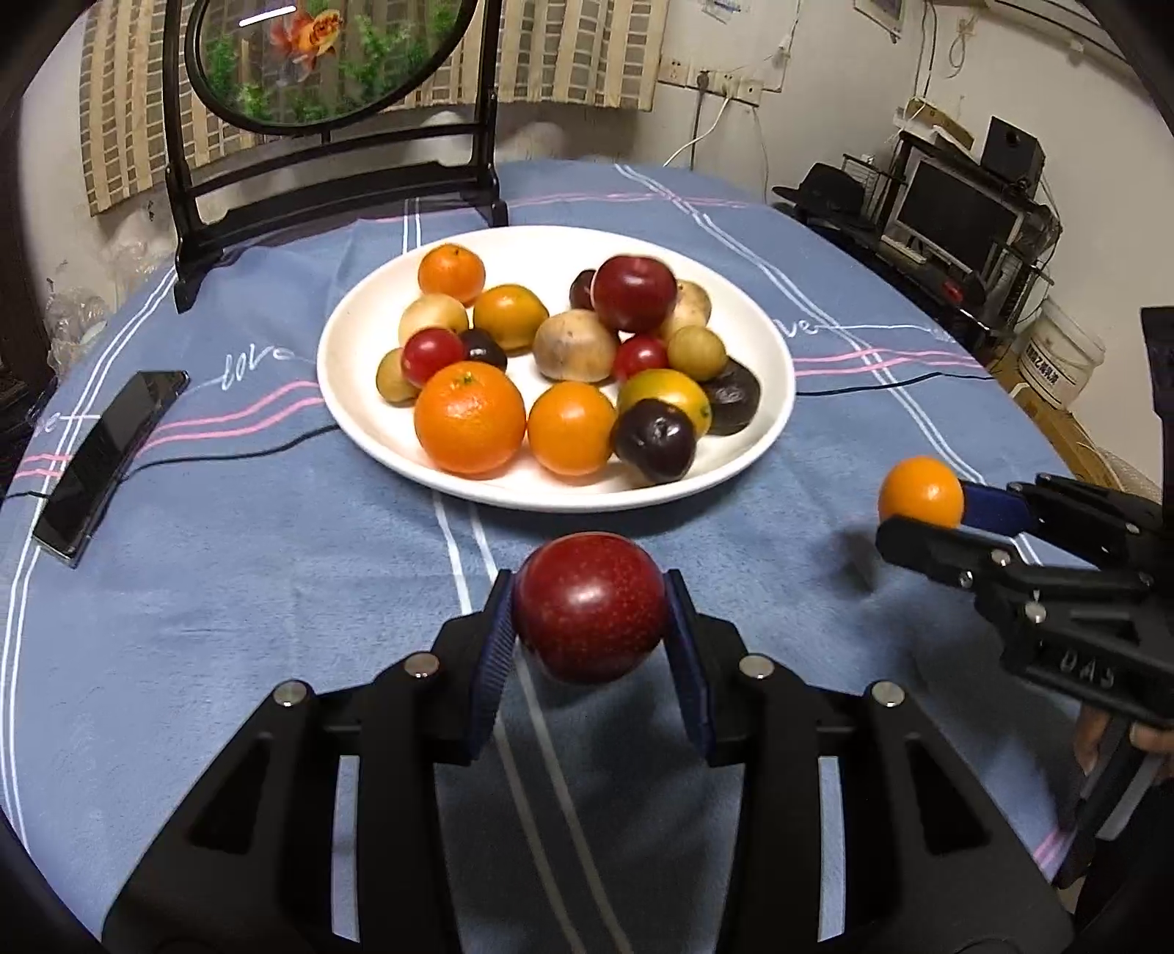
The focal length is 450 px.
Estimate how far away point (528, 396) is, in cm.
22.1
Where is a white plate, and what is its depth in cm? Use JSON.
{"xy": [764, 346], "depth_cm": 24.3}
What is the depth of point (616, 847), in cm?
10.1
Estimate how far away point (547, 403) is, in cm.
16.9
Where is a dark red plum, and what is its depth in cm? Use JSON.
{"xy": [589, 607], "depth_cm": 9.0}
